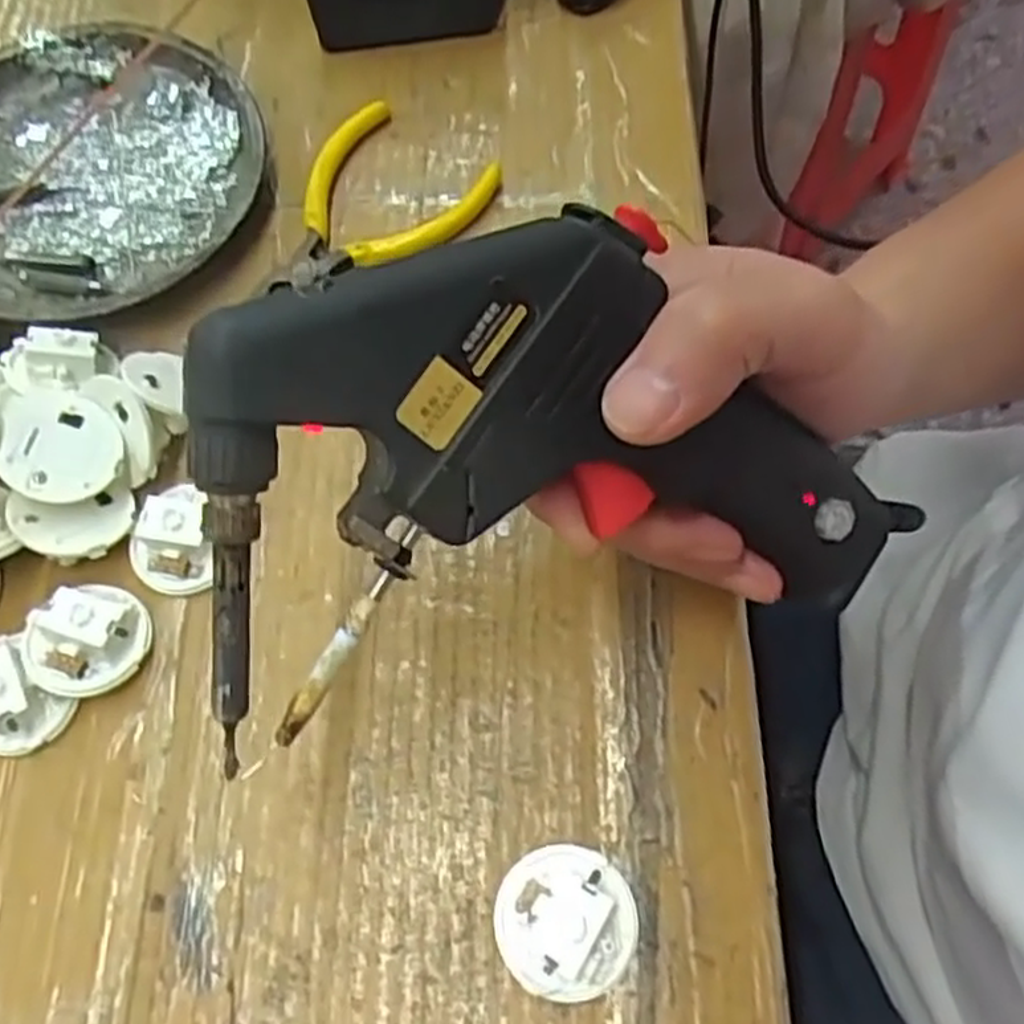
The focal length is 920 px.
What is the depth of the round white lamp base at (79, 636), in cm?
29.0
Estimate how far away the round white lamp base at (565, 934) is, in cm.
25.2
